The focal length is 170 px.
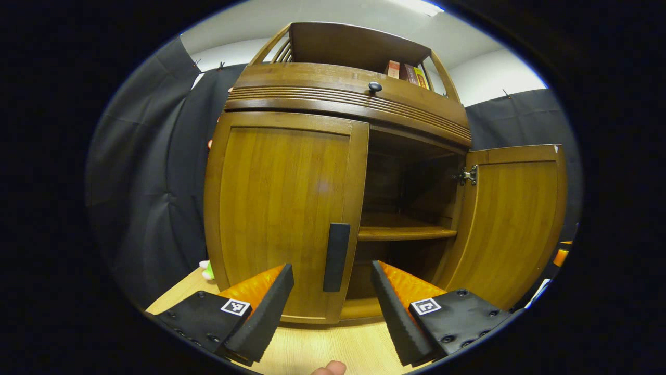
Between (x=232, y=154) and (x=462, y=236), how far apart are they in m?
0.512

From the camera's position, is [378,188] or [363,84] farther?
[378,188]

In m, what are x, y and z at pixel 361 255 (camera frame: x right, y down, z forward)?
(0.130, 0.329, 0.671)

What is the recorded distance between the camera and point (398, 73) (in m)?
0.431

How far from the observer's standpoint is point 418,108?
10.94 inches

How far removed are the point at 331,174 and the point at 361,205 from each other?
0.260 ft

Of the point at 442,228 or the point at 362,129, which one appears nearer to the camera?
the point at 362,129

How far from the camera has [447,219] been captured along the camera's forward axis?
1.161 feet

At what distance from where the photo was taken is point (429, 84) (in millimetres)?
419

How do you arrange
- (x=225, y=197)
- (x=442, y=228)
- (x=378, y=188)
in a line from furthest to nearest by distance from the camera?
(x=378, y=188) → (x=442, y=228) → (x=225, y=197)

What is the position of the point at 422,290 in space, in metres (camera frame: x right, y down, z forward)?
(0.062, 0.079, 0.082)

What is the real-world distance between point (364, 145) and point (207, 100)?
104.6 centimetres

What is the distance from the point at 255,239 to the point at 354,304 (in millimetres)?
365

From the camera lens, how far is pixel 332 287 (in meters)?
0.250

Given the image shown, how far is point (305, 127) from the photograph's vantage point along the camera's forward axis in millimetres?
256

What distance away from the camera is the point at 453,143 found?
0.970ft

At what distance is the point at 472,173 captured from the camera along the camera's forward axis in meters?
0.271

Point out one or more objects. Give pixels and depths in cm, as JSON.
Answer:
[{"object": "round knob", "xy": [374, 86], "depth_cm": 25.2}, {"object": "dark vertical handle", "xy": [336, 257], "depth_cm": 25.0}, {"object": "green toy", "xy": [208, 270], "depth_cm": 43.4}, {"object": "wooden shoe cabinet", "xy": [343, 94], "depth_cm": 26.2}]
